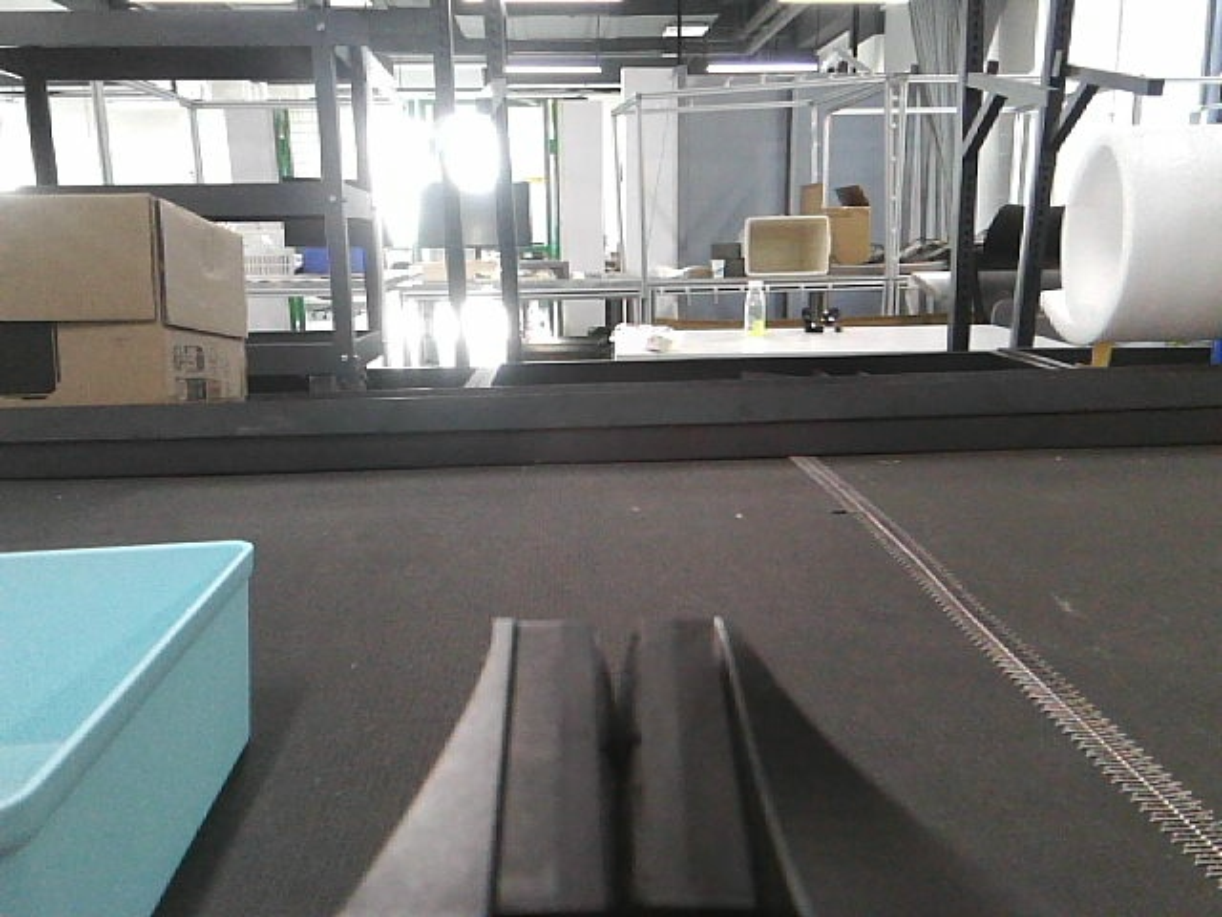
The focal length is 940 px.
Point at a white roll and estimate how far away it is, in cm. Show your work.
Position in the image: (1146, 228)
Edges: (1130, 127), (1130, 341)
Size in the image = 341 - 127 = 214 px
Actual size ~ 26.3 cm
Distance from the camera = focal length * actual size / size in the image = 940 * 26.3 / 214 = 115.5 cm
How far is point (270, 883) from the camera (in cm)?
36.5
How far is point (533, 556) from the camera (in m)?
0.72
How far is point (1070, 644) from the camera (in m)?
0.56
